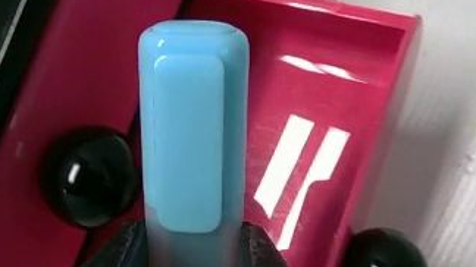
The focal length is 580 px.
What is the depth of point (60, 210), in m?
0.161
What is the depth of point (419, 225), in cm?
27.3
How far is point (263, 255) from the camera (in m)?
0.117
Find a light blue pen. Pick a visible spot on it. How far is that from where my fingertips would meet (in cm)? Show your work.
Where the fingertips would meet: at (195, 238), depth ≈ 14.9 cm
Light blue pen: at (193, 60), depth ≈ 11.4 cm
Ahead = object depth - fingertip depth = 11.4 - 14.9 = -3.5 cm
Right of the fingertips ≈ 0.1 cm
Down from the fingertips ≈ -3.9 cm
Total distance = sqrt(ahead^2 + right^2 + down^2) = sqrt((-3.5)^2 + 0.1^2 + (-3.9)^2) = 5.2 cm
